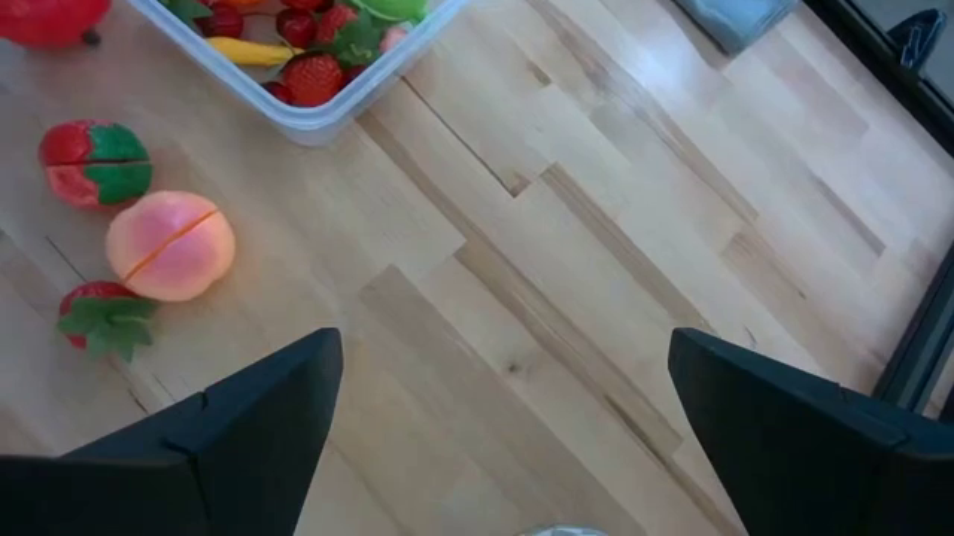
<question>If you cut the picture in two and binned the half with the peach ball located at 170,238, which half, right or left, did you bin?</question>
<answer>left</answer>
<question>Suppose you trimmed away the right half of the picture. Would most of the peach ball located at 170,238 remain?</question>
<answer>yes</answer>
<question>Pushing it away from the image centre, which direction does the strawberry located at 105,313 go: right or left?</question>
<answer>left</answer>
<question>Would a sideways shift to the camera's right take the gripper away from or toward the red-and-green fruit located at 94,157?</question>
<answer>away from</answer>
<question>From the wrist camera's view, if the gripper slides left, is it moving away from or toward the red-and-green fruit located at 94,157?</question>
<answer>toward</answer>
